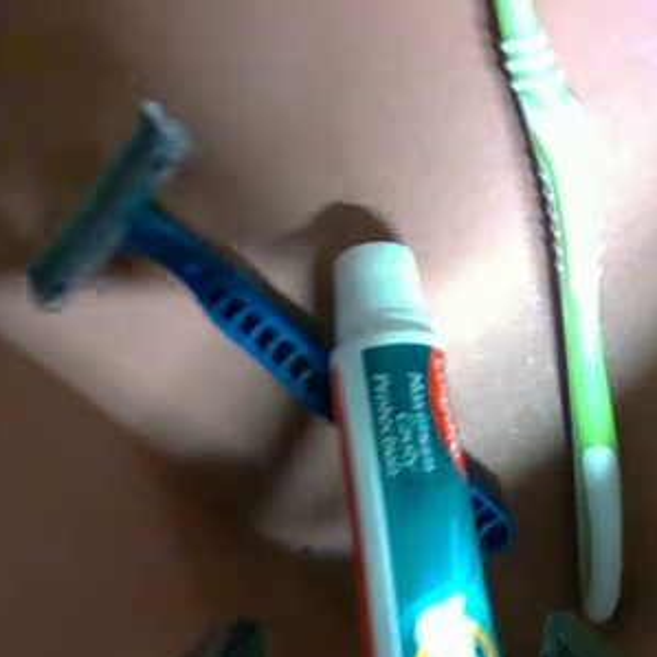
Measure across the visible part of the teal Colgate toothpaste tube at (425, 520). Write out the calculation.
True span ≈ 2.0 cm
Endpoints: (354, 533), (471, 512)
Apparent span = √((471 - 354)² + (533 - 512)²) = 119 px
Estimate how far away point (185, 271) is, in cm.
14.2
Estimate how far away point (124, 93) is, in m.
0.135
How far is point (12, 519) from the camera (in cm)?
11.9
